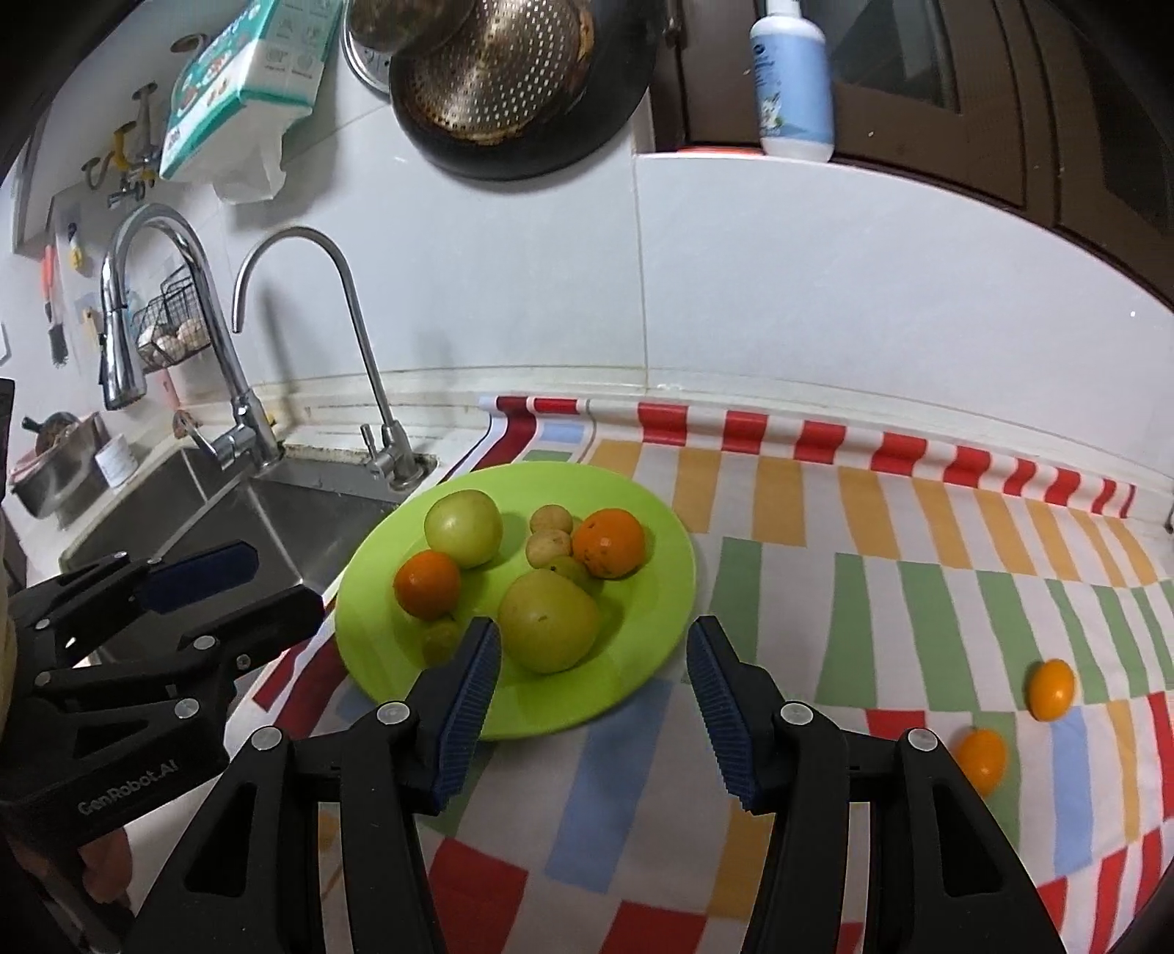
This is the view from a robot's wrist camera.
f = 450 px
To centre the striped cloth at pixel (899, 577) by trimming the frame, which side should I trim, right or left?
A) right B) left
B

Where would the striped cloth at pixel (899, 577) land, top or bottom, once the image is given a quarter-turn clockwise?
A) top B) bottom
B

